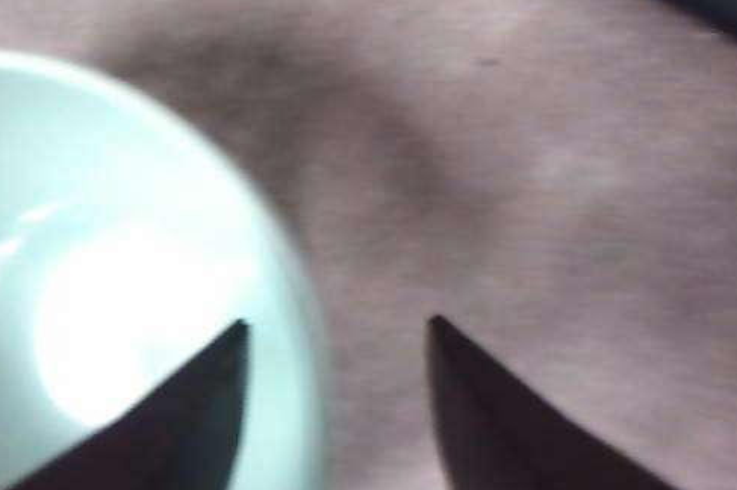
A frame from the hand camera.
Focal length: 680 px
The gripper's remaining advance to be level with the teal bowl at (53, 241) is 3.6 centimeters.
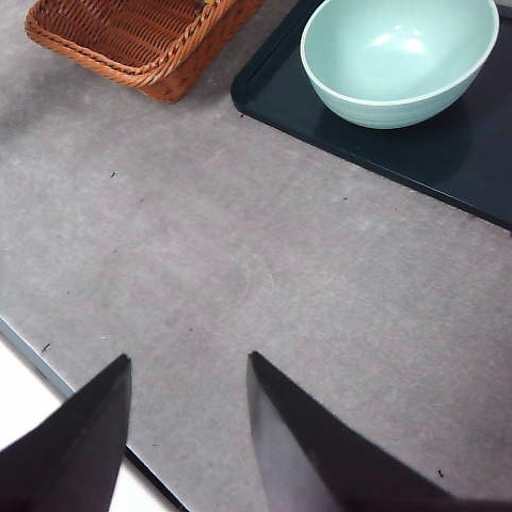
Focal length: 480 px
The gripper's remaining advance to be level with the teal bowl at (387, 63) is 29.4 centimeters.
